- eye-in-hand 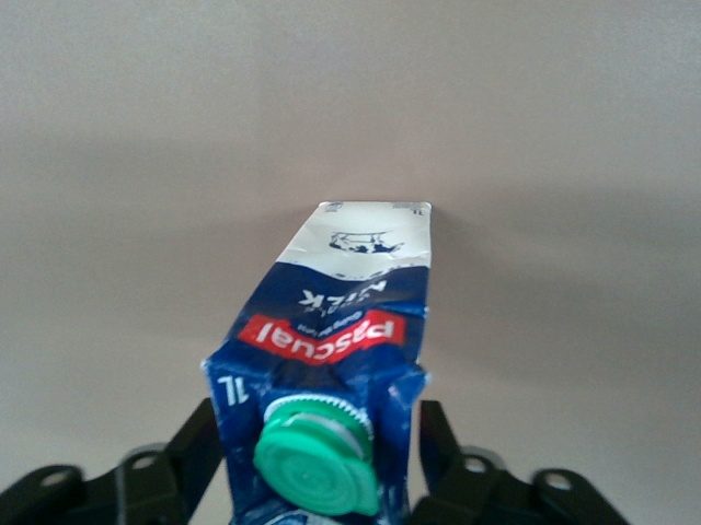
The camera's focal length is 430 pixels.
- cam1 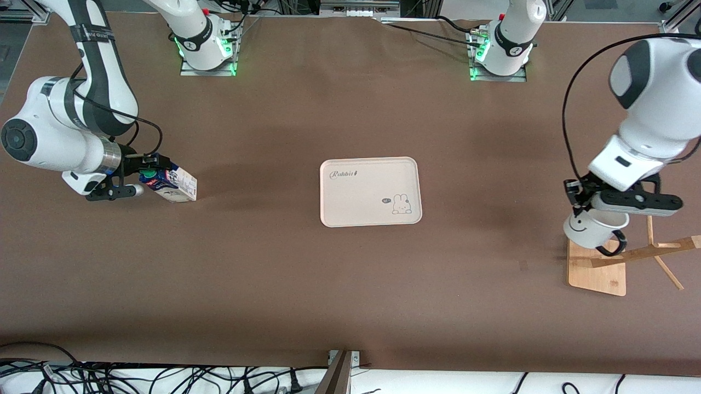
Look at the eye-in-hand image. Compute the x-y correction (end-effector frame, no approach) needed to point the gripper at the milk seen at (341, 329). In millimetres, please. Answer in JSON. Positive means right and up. {"right_mm": 7, "up_mm": 41}
